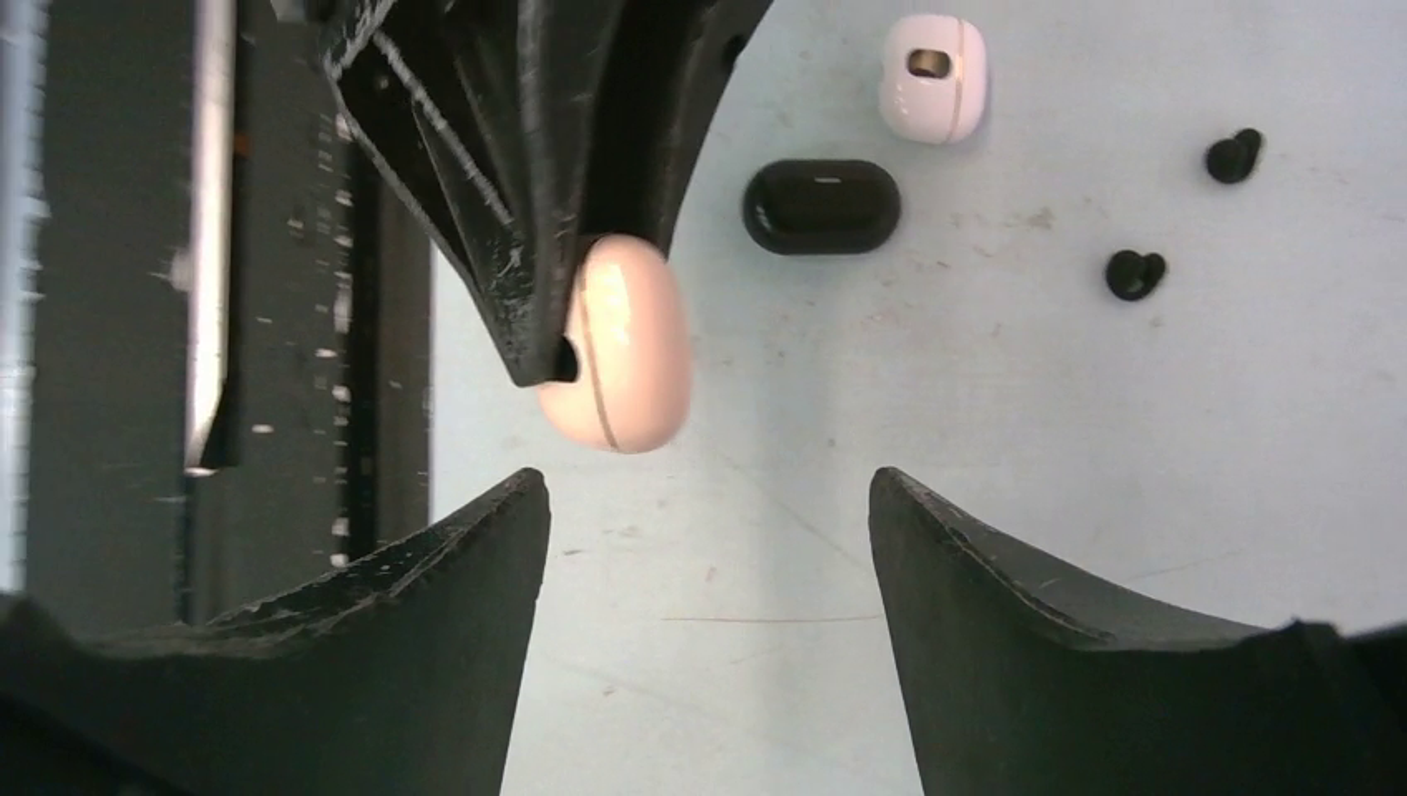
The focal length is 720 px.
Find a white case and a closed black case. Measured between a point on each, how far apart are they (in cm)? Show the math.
White case: at (933, 75), depth ≈ 29.5 cm
Closed black case: at (822, 206), depth ≈ 28.9 cm
Gap across the image ≈ 7.4 cm
Depth gap = 29.5 − 28.9 = 0.6 cm
Distance = √(gap across the image² + depth gap²) = √(7.4² + 0.6²) = 7.4 cm
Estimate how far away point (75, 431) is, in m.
0.28
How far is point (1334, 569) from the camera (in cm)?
32.4
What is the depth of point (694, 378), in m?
0.30
